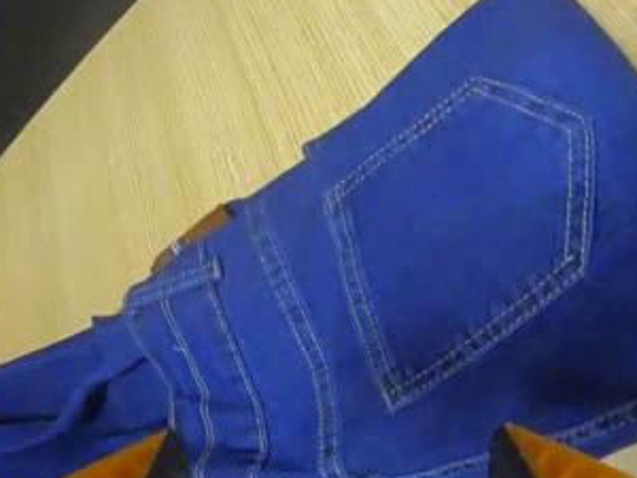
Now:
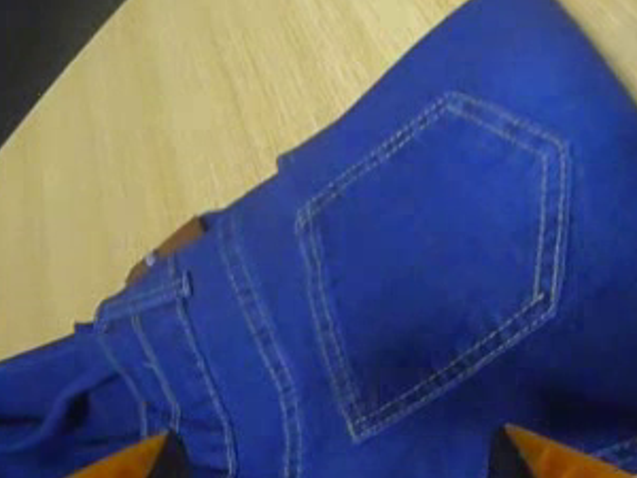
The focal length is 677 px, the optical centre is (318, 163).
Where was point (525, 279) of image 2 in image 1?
[555, 242]
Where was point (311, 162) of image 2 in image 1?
[338, 147]
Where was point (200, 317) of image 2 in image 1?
[230, 299]
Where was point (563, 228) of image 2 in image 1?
[589, 197]
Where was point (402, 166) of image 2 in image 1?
[431, 147]
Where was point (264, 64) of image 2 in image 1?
[281, 61]
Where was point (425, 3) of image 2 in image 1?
out of view
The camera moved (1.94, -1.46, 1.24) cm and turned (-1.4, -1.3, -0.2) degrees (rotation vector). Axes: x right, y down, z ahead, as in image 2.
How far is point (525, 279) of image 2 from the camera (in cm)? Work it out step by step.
Same point in image 1: (555, 242)
Lens distortion: too large to triangulate
Estimated depth ≈ 20.3 cm
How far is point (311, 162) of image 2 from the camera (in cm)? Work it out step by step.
Same point in image 1: (338, 147)
Lens distortion: small
Without the rotation = (338, 147) rotated by (1.4, 1.3, 0.2) degrees = (353, 131)
Disparity in x = 353 - 311 = 42 px
Pixels from centre = 353 - 318 = 35 px
Depth = (focal length × move right - pixels from centre × move ahead) / disparity = (677 × 1.94 - 35 × 1.24) / 42 = (1313.38 - 43.4) / 42 = 1269.98 / 42 = 30.2 cm
